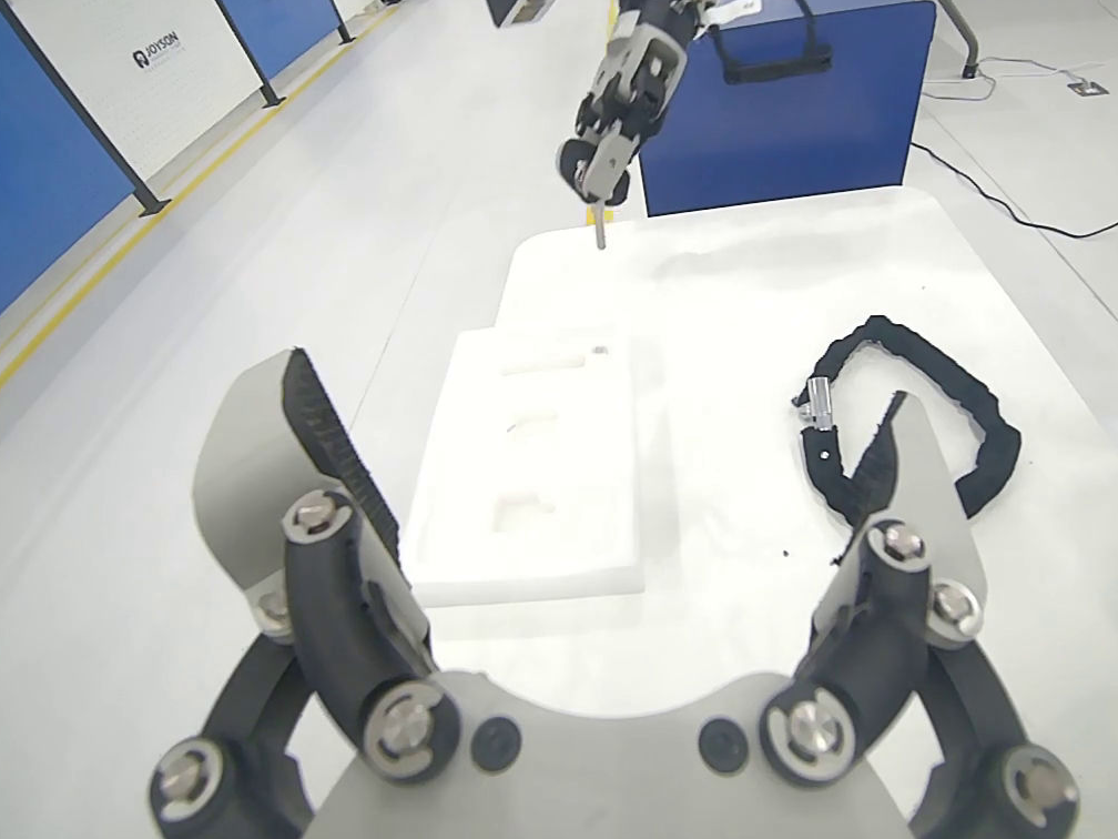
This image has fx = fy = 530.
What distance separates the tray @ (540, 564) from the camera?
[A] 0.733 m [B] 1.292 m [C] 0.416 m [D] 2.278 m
C
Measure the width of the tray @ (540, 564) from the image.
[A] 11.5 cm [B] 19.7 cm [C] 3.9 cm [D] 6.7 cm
B
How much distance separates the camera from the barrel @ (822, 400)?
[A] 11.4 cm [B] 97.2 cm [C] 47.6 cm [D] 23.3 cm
C
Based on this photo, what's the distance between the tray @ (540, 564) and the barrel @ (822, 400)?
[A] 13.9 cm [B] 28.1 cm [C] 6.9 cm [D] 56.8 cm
B
